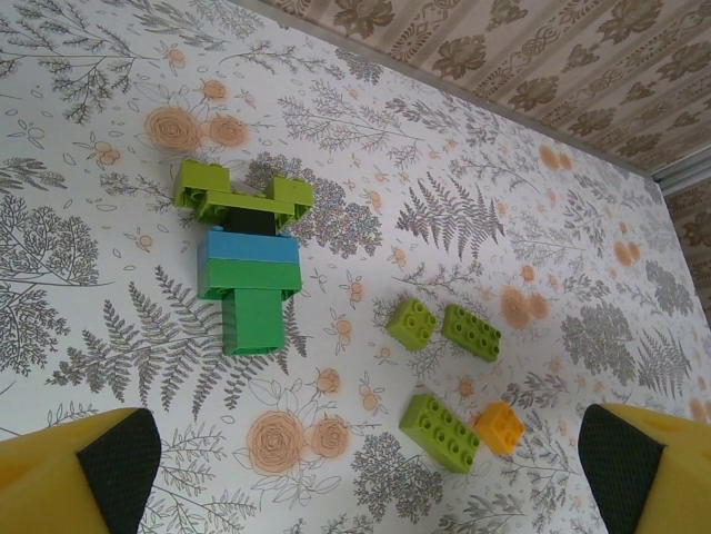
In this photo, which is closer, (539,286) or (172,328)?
(172,328)

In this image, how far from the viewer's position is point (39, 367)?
237 mm

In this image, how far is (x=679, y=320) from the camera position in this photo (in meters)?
0.657

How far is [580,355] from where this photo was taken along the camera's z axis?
0.497 m

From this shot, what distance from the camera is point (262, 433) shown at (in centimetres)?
28.7

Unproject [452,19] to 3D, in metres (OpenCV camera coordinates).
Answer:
(0.105, -0.279, 0.483)

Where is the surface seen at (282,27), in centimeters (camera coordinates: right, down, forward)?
(-7.5, -23.5, 42.0)

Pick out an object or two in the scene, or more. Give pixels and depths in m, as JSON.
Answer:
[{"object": "toy block structure", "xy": [248, 259], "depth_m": 0.286}, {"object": "long lime brick", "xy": [439, 432], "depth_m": 0.332}, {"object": "small lime brick", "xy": [412, 323], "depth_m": 0.357}, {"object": "orange brick", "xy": [498, 427], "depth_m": 0.368}, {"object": "darker lime brick", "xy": [470, 332], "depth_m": 0.397}]

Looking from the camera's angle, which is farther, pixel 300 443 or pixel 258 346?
pixel 300 443

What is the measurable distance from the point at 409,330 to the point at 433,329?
2.7 centimetres

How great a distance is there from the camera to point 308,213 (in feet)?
1.195

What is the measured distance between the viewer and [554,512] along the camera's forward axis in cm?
39.8

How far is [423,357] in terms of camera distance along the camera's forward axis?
378mm

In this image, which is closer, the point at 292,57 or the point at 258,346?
the point at 258,346

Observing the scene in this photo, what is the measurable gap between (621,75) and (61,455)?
71.8 cm

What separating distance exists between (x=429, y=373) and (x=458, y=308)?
0.216 feet

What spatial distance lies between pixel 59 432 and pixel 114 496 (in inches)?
0.62

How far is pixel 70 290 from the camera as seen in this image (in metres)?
0.256
